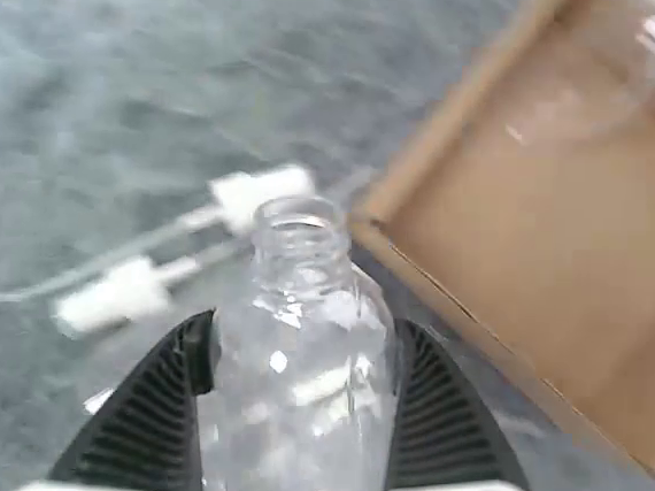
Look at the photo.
| estimated depth of pixel (588,21) | 11.3 in |
| point-to-point distance pixel (570,31)–pixel (425,39) | 3.5 in |
| camera range to pixel (570,31) | 11.3 in |
| pixel (254,125) distance to camera | 9.6 in |
| viewer distance to pixel (425,39) | 10.3 in |
